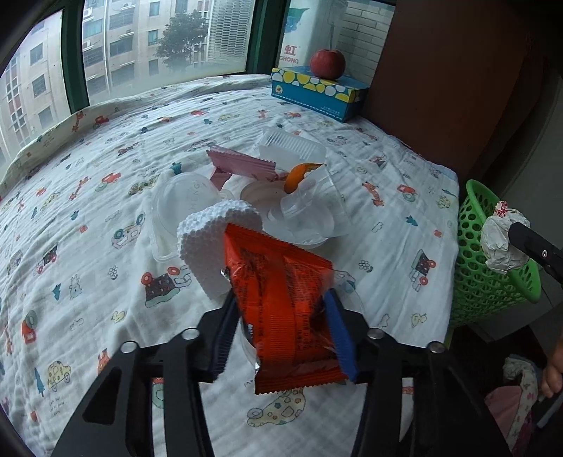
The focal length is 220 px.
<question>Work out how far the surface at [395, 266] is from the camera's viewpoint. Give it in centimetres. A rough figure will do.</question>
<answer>21 centimetres</answer>
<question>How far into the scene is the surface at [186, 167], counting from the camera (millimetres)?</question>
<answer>261 millimetres</answer>
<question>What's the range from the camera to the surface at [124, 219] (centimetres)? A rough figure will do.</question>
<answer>20 centimetres</answer>
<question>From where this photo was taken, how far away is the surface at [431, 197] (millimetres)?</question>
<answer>295 millimetres</answer>
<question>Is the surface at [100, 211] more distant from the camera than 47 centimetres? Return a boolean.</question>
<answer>False</answer>
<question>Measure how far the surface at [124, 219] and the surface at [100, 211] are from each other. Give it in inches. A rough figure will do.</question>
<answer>2 inches</answer>
